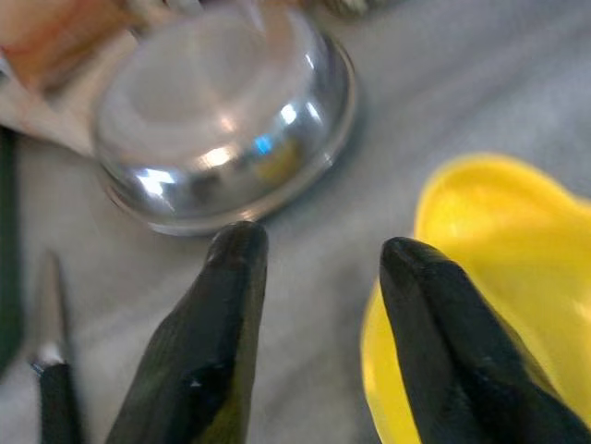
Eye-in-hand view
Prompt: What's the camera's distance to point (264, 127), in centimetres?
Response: 20.9 centimetres

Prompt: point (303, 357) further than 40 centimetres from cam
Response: No

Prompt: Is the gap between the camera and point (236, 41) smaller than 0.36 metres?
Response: Yes

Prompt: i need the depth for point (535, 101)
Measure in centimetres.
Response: 22.7 centimetres

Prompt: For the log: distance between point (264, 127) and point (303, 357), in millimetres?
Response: 123 millimetres

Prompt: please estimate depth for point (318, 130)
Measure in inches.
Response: 8.4 inches

